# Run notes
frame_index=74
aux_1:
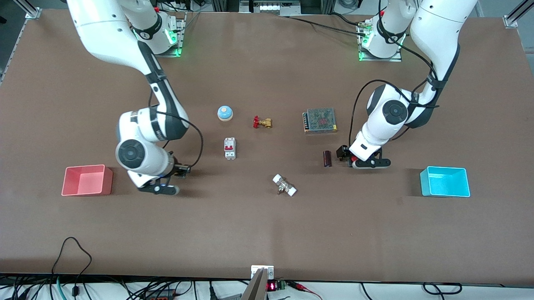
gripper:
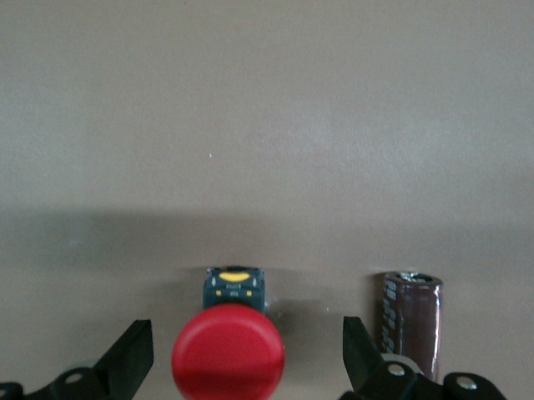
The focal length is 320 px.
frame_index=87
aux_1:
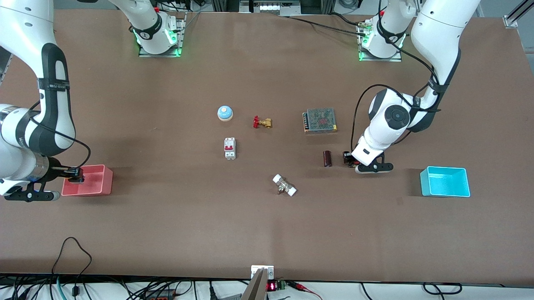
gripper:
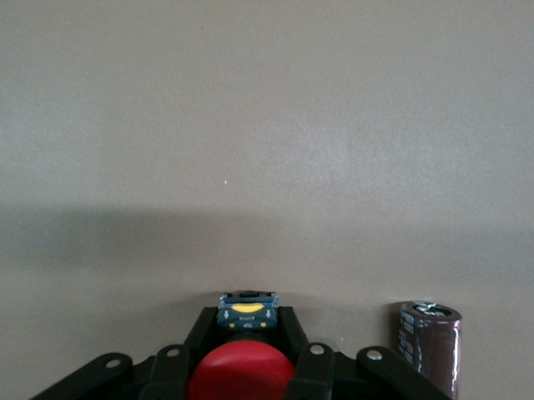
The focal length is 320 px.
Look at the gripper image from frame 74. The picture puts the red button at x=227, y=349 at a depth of 108 mm.
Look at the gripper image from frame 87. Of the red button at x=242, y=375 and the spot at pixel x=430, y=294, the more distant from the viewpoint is the spot at pixel x=430, y=294.
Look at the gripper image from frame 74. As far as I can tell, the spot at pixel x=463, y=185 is 192 mm from the camera.
